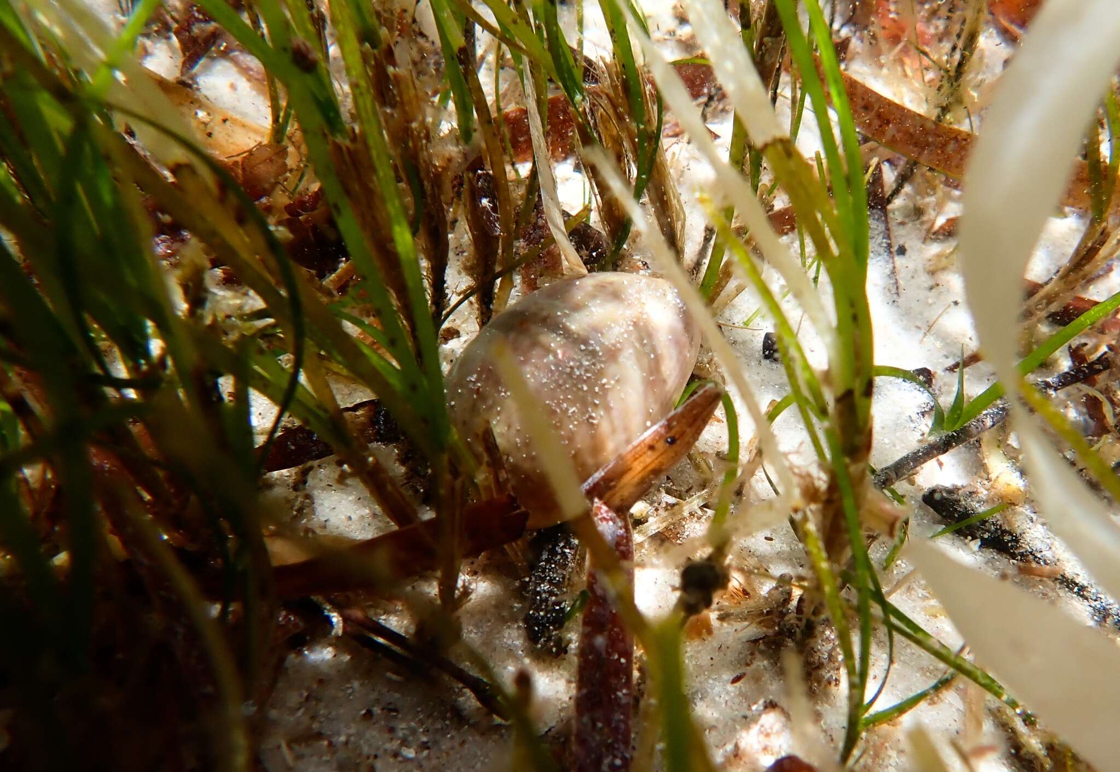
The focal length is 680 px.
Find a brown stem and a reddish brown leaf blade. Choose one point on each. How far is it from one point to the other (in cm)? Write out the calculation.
Brown stem: pixel (979, 426), depth ≈ 7.8 cm
Reddish brown leaf blade: pixel (501, 512), depth ≈ 6.0 cm
Offset across the image ≈ 5.3 cm
Depth offset = 7.8 - 6.0 = 1.8 cm
Total distance = sqrt(offset across the image^2 + depth offset^2) = sqrt(5.3^2 + 1.8^2) = 5.6 cm
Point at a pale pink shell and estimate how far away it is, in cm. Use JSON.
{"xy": [577, 374], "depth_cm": 6.6}
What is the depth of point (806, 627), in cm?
6.1
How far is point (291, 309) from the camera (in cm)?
4.9
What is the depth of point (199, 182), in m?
0.051
